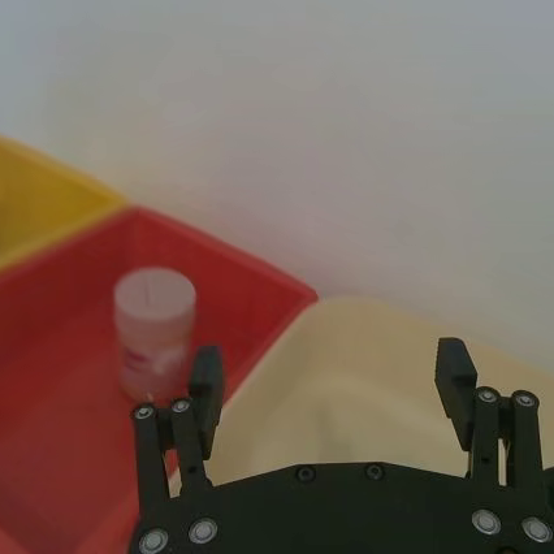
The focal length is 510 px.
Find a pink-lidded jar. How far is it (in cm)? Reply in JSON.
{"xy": [154, 297], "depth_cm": 31.6}
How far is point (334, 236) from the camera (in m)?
0.44
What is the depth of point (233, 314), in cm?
40.1
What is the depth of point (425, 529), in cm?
9.7
